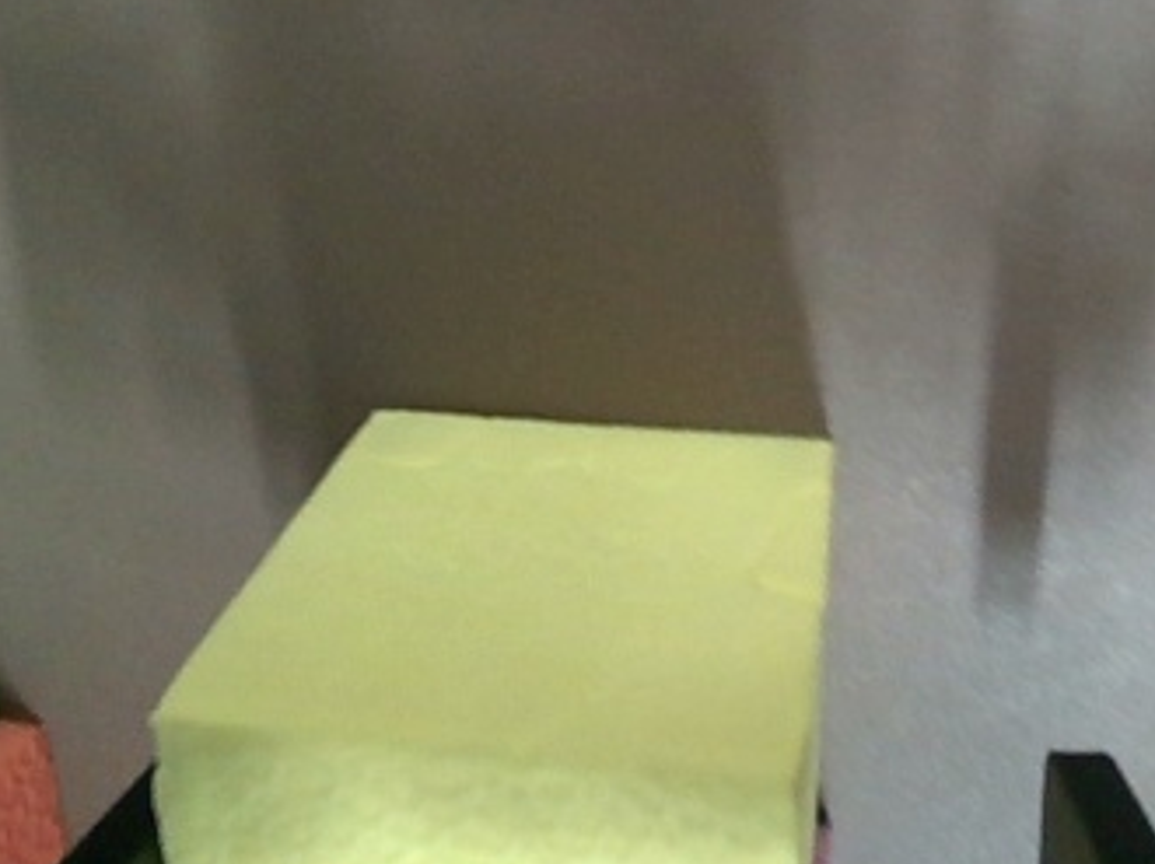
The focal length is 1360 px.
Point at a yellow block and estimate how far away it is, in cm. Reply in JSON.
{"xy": [484, 785], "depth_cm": 11.7}
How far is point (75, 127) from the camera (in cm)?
16.9
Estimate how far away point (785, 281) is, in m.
0.163
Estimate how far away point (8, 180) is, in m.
0.173
